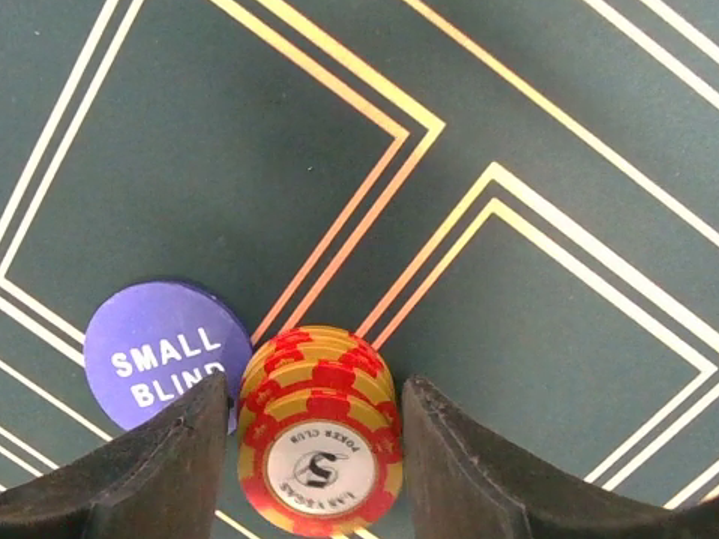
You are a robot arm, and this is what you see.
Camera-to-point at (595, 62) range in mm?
129 millimetres
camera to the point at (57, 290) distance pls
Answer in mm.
152 millimetres
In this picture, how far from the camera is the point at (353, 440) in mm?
131 millimetres
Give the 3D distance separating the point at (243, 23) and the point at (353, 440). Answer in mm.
96 millimetres
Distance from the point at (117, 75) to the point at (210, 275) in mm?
52 millimetres
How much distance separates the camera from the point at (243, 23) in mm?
132 millimetres
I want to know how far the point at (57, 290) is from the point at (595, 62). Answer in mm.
141 millimetres
